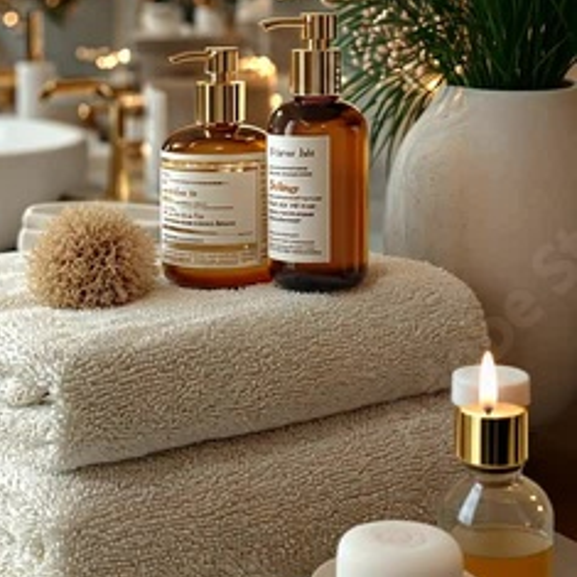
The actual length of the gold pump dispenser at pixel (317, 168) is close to 17 centimeters.
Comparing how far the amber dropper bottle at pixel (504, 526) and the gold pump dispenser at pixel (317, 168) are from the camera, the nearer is the amber dropper bottle.
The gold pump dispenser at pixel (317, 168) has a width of 6 centimeters.
